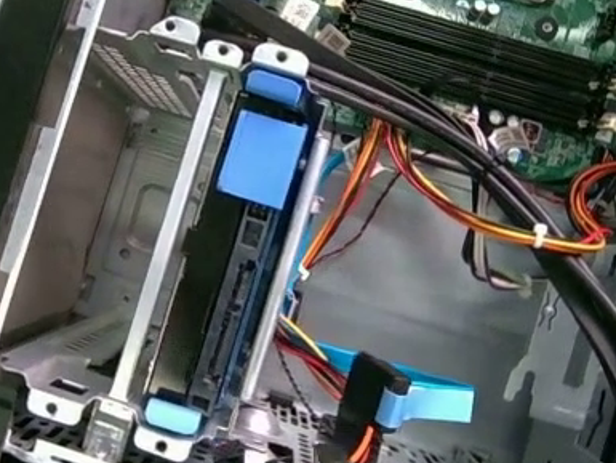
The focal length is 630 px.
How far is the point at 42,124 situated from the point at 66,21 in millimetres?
31

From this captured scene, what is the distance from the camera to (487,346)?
14.16 inches

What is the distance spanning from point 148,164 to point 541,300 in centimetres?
21.2

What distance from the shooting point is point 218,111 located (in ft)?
0.661

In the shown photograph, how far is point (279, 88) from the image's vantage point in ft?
0.625

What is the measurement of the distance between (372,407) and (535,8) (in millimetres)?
275

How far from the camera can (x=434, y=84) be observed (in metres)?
0.337

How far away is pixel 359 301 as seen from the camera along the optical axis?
356 mm

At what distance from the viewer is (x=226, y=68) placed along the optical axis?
0.196m

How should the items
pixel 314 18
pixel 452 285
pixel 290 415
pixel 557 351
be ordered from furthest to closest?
pixel 452 285
pixel 290 415
pixel 557 351
pixel 314 18

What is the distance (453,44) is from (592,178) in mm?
97

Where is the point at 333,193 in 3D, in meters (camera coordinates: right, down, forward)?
(0.014, -0.022, 0.357)

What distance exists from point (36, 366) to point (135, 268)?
5.71 inches

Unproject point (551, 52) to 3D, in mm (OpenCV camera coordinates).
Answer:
(126, -94, 340)

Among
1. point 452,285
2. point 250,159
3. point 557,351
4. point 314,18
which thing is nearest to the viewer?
point 250,159

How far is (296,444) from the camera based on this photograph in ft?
0.930

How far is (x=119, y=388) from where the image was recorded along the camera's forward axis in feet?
0.640

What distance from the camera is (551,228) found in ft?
0.872

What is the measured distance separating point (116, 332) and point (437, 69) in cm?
21.1

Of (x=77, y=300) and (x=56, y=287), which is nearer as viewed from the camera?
(x=56, y=287)

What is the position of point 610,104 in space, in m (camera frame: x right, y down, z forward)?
(0.151, -0.064, 0.330)

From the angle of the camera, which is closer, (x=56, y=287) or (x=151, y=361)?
(x=151, y=361)
